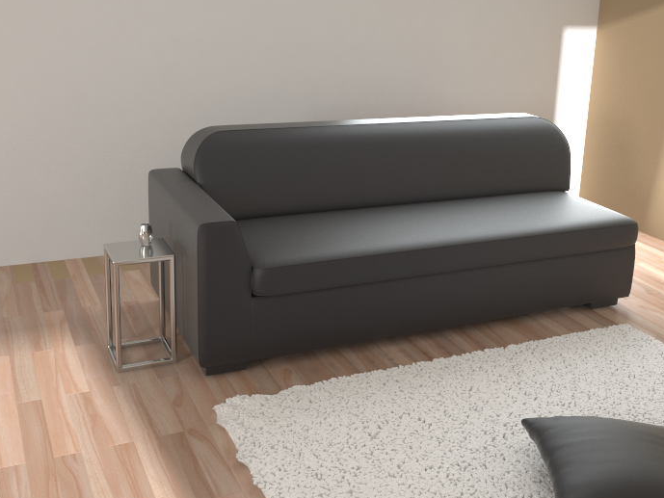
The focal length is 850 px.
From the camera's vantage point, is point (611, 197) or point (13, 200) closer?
point (13, 200)

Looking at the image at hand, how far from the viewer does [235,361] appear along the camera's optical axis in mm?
3453

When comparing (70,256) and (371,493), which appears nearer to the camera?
(371,493)

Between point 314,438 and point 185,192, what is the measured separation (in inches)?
48.7

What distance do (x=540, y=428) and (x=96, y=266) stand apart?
2693 mm

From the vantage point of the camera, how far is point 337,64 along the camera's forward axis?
16.3 feet

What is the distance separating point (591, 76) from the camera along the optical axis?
5724 millimetres

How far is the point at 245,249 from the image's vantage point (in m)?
3.32

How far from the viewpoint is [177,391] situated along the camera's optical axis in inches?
132

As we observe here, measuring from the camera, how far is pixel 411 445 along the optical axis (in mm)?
2952

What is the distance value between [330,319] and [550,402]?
3.09ft

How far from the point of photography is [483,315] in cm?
388

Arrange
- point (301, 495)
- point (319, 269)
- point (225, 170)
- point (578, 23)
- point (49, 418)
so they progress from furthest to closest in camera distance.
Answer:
point (578, 23)
point (225, 170)
point (319, 269)
point (49, 418)
point (301, 495)

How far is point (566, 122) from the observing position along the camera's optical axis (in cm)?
576

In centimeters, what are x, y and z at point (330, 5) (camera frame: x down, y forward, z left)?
(-141, 482, 1)

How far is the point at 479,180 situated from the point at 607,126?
179 centimetres

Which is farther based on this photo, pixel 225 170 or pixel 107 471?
pixel 225 170

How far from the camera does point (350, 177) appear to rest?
4.06m

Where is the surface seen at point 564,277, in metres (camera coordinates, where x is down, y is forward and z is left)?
(0.14, 4.01, -1.11)

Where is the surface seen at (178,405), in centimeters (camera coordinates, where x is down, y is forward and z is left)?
(58, 325, 57)

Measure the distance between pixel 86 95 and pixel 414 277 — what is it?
80.4 inches

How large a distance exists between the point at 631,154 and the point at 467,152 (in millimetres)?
1701

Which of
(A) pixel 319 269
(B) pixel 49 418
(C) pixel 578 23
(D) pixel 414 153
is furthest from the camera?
(C) pixel 578 23
